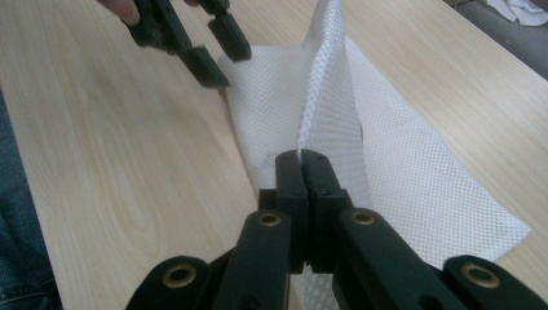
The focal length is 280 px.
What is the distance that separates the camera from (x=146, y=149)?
0.253 meters

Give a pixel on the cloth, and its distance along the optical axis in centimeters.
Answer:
(401, 168), 28.2 centimeters

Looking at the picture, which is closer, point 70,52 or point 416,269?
point 416,269

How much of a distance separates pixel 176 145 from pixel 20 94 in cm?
15.4

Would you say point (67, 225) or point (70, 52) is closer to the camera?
point (67, 225)

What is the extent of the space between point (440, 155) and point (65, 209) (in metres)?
0.350

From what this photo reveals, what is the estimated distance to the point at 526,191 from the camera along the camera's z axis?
293 mm

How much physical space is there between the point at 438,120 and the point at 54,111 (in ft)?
1.310

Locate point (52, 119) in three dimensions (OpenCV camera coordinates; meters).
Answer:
(-0.201, -0.032, 0.253)

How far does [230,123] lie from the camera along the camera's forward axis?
280 mm

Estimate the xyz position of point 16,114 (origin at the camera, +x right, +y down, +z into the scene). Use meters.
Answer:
(-0.231, -0.036, 0.250)

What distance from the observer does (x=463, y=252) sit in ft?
0.816

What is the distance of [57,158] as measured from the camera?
236 mm

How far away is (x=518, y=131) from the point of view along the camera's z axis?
1.106ft

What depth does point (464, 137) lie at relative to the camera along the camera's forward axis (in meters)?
0.318

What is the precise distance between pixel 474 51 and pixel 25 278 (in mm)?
597

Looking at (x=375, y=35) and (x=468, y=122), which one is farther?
(x=375, y=35)

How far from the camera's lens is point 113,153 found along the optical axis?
0.246 m
